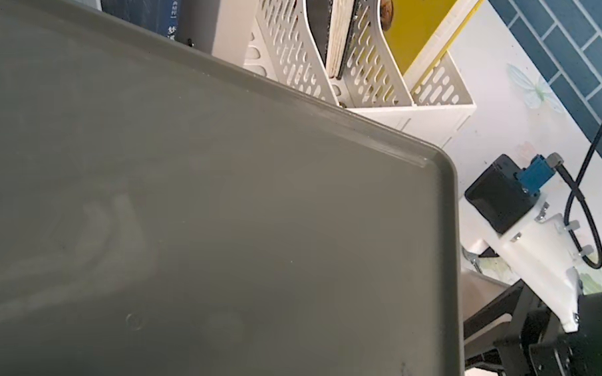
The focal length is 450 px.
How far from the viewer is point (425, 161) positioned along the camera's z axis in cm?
20.6

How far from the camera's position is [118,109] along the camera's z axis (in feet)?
0.57

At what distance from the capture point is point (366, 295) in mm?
163

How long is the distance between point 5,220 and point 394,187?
0.13m

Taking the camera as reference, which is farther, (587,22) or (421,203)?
(587,22)

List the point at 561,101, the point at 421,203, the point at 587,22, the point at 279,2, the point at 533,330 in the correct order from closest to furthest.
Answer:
the point at 421,203
the point at 533,330
the point at 279,2
the point at 587,22
the point at 561,101

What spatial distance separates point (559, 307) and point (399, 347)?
0.415 ft

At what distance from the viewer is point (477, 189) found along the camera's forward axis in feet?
0.76

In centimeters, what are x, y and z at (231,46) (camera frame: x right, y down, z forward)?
(-4.1, -8.5, 30.6)

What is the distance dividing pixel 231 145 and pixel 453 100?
1.174 ft

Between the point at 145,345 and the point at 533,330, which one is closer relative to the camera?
the point at 145,345

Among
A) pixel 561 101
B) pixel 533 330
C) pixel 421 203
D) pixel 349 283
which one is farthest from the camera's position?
pixel 561 101

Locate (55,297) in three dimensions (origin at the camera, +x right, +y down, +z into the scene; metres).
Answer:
(-0.065, 0.029, 0.138)

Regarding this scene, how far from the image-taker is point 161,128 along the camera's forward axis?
0.571 ft

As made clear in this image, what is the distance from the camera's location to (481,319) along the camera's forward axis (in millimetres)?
283

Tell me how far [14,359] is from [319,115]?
127mm

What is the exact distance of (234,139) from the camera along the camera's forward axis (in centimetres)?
18.0

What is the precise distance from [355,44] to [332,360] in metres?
0.40

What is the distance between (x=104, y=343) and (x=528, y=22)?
807 millimetres

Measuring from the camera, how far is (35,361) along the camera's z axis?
130 mm

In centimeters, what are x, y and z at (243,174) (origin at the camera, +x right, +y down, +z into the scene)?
(-1.9, -0.4, 17.4)

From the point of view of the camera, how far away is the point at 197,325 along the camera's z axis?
14.4 cm

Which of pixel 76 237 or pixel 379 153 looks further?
pixel 379 153
